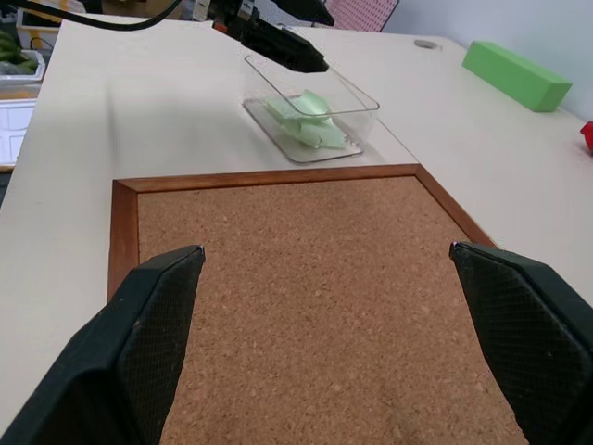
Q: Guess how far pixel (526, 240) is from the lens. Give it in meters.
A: About 0.332 metres from the camera.
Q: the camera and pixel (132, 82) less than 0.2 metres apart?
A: No.
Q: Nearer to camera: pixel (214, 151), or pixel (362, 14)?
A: The closer one is pixel (214, 151).
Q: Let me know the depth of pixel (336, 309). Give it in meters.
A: Looks like 0.229 metres.
